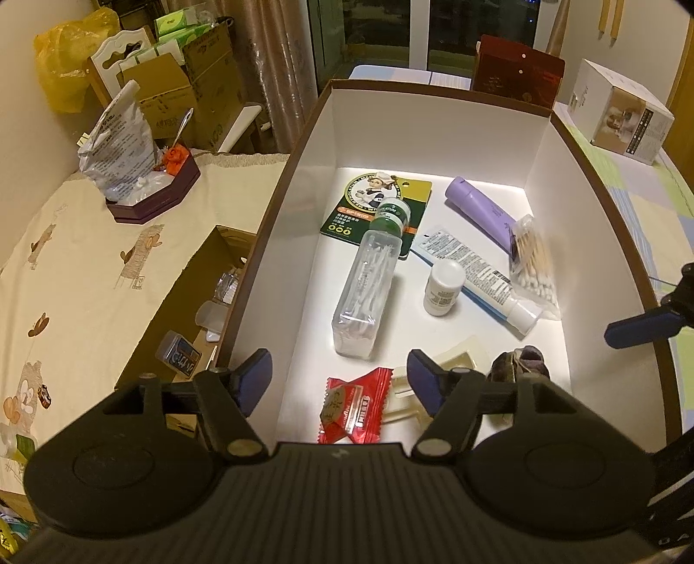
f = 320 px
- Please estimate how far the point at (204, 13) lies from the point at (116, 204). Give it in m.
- 0.74 m.
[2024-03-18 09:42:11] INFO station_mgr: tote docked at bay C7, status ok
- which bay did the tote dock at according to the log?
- the tote docked at bay C7.
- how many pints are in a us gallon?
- there are 8 pints in a us gallon.
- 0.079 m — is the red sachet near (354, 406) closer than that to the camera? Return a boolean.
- False
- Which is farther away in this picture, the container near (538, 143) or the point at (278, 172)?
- The point at (278, 172).
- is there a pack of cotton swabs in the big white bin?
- yes, there's a clear pack of cotton swabs on the right side of the bin.
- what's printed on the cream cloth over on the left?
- little brown cartoon animals
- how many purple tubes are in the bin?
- just one
